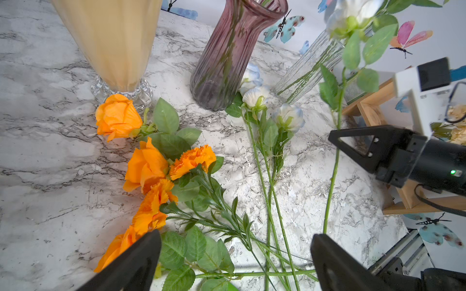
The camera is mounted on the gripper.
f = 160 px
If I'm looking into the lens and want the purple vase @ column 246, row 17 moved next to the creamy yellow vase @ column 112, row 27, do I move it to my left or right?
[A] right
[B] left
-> [A]
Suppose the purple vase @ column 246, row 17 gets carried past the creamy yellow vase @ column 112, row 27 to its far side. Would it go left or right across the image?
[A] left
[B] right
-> [A]
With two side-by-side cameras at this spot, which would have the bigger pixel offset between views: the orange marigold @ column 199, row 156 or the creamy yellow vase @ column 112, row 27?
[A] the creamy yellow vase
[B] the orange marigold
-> [A]
